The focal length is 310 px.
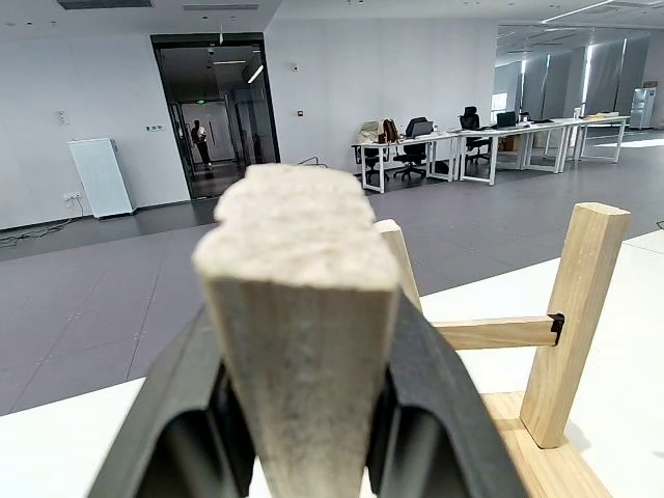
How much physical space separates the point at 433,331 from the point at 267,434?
0.039 metres

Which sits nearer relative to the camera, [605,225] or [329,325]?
[329,325]

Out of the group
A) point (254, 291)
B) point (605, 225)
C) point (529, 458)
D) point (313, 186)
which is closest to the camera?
point (254, 291)

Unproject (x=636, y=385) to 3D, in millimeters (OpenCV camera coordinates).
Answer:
(365, 147, 373)

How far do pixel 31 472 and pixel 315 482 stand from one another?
46.7 cm

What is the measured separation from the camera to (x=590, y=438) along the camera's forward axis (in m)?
0.306

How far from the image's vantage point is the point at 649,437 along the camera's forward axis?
301mm

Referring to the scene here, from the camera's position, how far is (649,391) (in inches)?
14.21

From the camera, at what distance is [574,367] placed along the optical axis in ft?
0.848

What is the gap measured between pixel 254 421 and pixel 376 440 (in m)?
0.024

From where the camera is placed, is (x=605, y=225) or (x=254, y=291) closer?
(x=254, y=291)

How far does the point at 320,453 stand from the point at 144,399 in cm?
3.5

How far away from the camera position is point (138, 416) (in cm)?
5.4

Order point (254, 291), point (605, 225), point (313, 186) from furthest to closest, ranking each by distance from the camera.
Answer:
point (605, 225) > point (313, 186) > point (254, 291)

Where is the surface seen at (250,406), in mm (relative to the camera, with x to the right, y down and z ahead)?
(-15, 27, 59)

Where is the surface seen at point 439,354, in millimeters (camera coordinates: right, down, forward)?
(20, 17, 60)

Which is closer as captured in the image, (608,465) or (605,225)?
(605,225)

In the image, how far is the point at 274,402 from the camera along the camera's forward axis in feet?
0.191

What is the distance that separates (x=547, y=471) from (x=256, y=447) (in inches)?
12.33

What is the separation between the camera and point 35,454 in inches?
14.33

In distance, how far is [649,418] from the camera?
1.057 feet

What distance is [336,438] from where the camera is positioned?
6.3 centimetres
